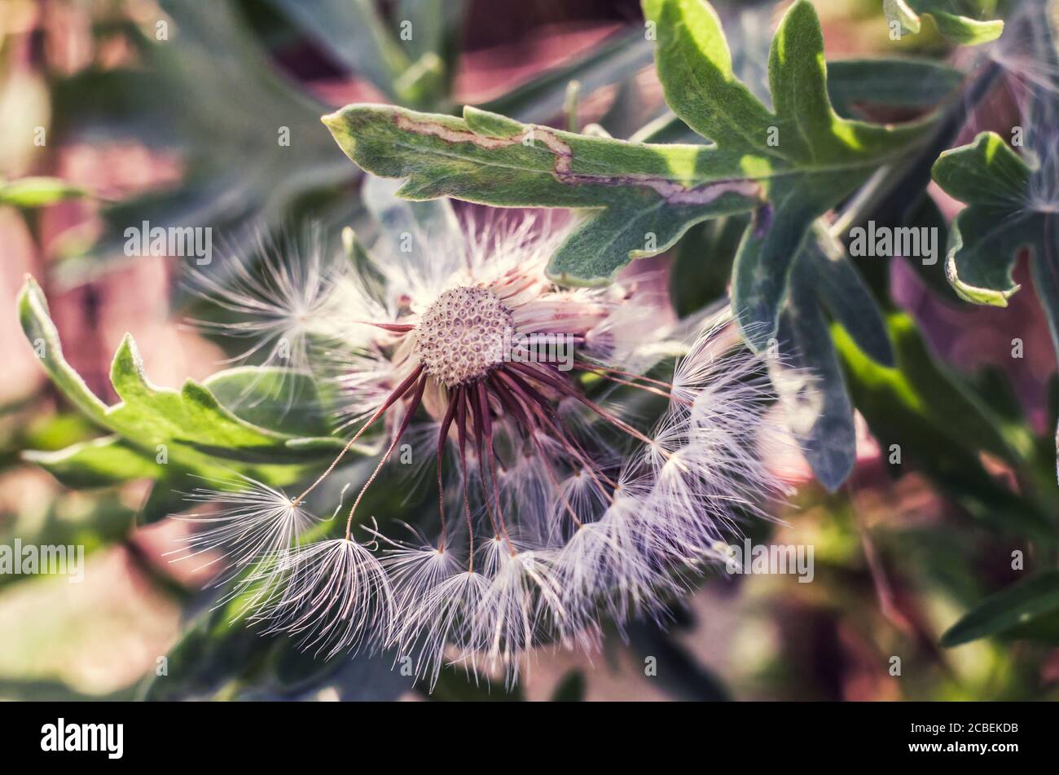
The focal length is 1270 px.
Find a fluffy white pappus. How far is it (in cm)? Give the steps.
Position in the image: (292, 305)
Opposite edges: (187, 282), (391, 318)
Size in pixels = √((391 − 187)² + (318 − 282)²) = 207 px
True size ≈ 1.8 cm
Depth = focal length × true size / size in pixels = 1270 × 1.8 / 207 = 11.0 cm
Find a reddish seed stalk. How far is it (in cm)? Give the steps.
Position in the image: (390, 452)
Opposite edges: (345, 539), (426, 376)
Size in pixels = √((426 − 345)² + (539 − 376)²) = 182 px
True size ≈ 1.3 cm
Depth = focal length × true size / size in pixels = 1270 × 1.3 / 182 = 9.1 cm
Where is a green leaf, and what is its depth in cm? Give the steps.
Position in the image: (551, 178)
Opposite edges: (327, 124), (758, 204)
Size in pixels = √((758 − 327)² + (204 − 124)²) = 438 px
True size ≈ 3.0 cm
Depth = focal length × true size / size in pixels = 1270 × 3.0 / 438 = 8.7 cm
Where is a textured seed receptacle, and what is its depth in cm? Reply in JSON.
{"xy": [463, 335], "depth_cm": 8.9}
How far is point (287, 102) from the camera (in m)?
0.14
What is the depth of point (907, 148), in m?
0.11
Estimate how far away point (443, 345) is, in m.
0.09
